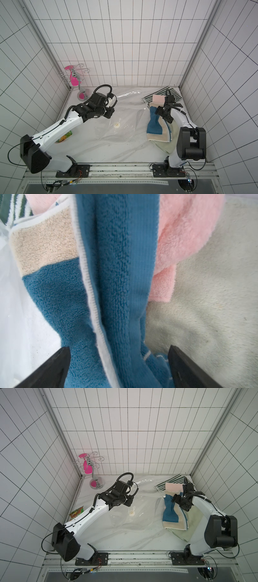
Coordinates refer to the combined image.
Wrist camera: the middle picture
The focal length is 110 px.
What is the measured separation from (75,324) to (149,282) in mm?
84

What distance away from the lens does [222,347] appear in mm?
139

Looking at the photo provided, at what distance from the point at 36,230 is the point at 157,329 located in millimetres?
187

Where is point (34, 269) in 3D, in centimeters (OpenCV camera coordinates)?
(-10.4, -2.2, 11.0)

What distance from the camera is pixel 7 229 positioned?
179 mm

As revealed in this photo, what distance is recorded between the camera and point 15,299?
20.5 centimetres

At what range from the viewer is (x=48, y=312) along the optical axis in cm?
10.0

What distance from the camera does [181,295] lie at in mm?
139

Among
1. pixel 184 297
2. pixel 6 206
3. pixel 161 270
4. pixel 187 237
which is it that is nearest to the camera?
pixel 187 237

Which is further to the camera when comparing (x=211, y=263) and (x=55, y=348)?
(x=55, y=348)

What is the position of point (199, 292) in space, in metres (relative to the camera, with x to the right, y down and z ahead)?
(0.082, 0.001, 0.135)

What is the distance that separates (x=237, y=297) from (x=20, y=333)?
14.87 inches

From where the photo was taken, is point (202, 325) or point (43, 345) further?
point (43, 345)

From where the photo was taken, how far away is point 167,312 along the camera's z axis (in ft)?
0.483

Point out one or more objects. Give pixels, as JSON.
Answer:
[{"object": "folded towel", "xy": [115, 278]}]

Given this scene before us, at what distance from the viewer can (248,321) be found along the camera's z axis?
12.9cm

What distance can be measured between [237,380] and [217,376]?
1.9 cm

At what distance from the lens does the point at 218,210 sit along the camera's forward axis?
82 millimetres
